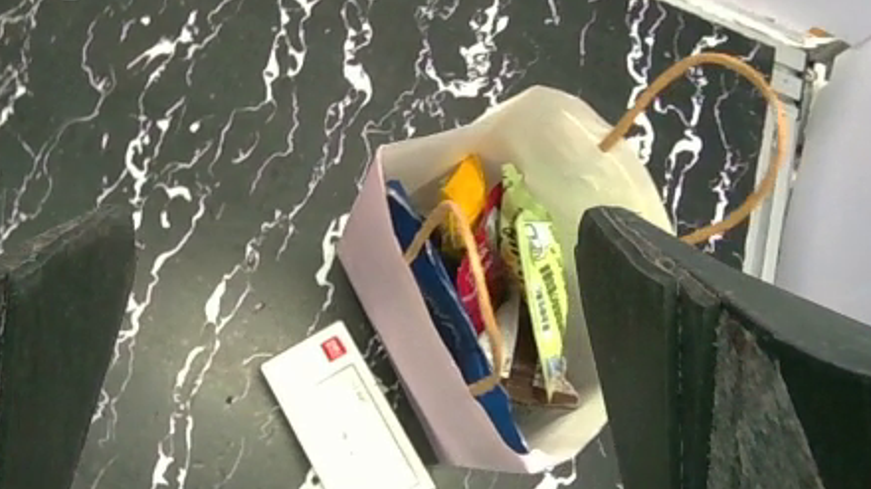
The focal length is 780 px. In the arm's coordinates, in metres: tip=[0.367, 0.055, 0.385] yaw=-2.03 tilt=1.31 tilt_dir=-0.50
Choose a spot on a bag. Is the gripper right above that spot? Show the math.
Bag: pixel (577, 163)
Spot straight below the gripper: (283, 401)
Offset right in the image ≈ 0.134 m
Offset up in the image ≈ 0.100 m
Image right, in the arm's axes = (cos(yaw), sin(yaw)) = (cos(-2.03), sin(-2.03)) = (-0.443, -0.896)
Image up, in the arm's axes = (-sin(yaw), cos(yaw)) = (0.896, -0.443)
Move = offset right × image right + offset up × image up = 0.134 × (-0.443, -0.896) + 0.100 × (0.896, -0.443) = (0.030, -0.164) m
Target = tip + move = (0.367, 0.055) + (0.030, -0.164) = (0.397, -0.109) m
Distance to move = √(0.030² + (-0.164)²) = 0.167 m
Lined up (within 0.02 m)? 0.167 ≥ 0.02, so no
